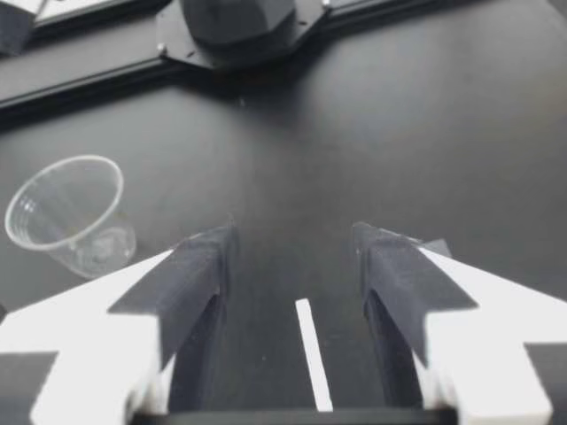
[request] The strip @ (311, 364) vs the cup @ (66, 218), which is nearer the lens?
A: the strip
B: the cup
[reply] A
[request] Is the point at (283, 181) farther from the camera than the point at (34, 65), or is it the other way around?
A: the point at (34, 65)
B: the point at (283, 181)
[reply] A
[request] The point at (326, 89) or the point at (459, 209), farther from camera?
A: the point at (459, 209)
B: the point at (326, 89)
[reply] B
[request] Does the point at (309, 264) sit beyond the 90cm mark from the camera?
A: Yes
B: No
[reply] B
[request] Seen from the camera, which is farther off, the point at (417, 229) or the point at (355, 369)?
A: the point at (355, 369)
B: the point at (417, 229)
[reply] B
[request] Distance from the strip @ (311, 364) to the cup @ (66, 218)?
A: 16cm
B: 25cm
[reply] B
